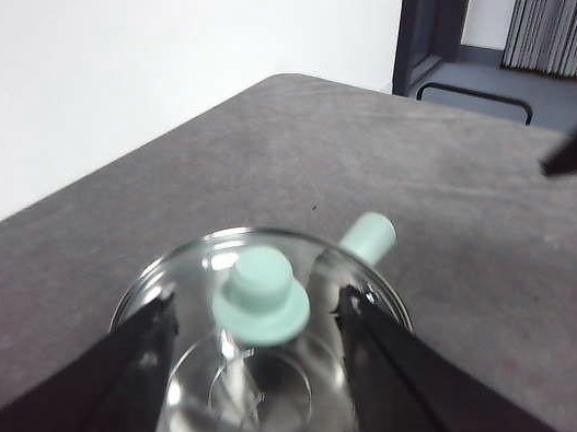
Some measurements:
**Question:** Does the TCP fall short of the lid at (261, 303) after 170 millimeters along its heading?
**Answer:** no

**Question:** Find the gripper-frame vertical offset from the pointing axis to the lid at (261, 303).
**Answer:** 66 millimeters down

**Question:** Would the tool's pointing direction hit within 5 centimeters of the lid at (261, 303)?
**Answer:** no

